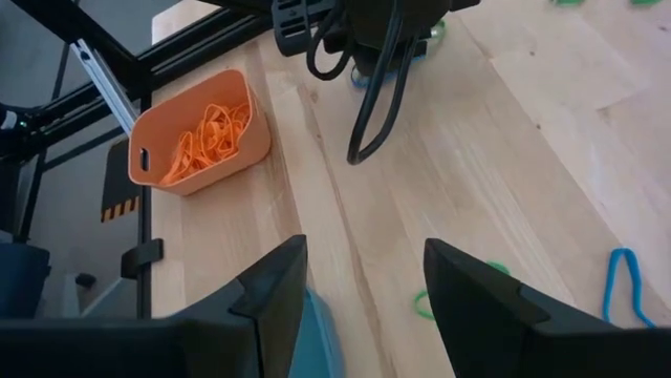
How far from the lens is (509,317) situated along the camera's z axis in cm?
6.3

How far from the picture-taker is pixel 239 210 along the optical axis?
37.0cm

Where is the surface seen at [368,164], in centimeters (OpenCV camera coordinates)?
(3.2, -2.7, 33.9)

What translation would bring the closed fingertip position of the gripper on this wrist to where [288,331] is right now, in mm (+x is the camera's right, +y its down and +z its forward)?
(-22, 15, -28)

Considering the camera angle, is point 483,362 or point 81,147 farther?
point 81,147

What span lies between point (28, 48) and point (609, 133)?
3.563 meters

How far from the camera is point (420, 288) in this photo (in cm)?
27.7

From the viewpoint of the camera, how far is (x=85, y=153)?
1974 mm

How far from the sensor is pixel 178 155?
1.318ft

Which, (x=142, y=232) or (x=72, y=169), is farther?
(x=72, y=169)

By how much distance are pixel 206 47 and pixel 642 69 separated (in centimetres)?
49.9

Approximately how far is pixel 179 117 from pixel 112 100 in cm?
11.5

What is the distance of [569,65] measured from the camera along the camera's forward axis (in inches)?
12.19

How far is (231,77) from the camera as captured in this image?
38.3 centimetres

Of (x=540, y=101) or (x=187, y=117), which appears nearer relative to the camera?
(x=540, y=101)

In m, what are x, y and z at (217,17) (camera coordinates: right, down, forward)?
(-0.172, -0.251, 0.487)

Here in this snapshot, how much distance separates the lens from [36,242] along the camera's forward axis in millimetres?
1784

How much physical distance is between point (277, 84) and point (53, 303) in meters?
1.646

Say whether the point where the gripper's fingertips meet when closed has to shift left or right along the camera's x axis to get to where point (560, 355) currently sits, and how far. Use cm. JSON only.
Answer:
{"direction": "right", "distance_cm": 2.3}

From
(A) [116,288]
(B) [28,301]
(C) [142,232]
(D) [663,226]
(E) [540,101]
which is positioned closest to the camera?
(D) [663,226]

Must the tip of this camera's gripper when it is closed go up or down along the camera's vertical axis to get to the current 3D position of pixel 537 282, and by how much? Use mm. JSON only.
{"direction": "down", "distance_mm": 50}

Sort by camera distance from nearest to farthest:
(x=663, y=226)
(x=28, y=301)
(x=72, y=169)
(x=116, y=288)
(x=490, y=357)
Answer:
(x=490, y=357) < (x=663, y=226) < (x=28, y=301) < (x=116, y=288) < (x=72, y=169)

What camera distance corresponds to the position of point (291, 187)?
0.359 meters

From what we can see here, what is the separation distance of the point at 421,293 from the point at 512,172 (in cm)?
12.9

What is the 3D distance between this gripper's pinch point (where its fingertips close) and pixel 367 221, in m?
0.208

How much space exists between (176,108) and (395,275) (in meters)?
0.315

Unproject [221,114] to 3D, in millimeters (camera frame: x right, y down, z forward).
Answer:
(-140, -93, 414)
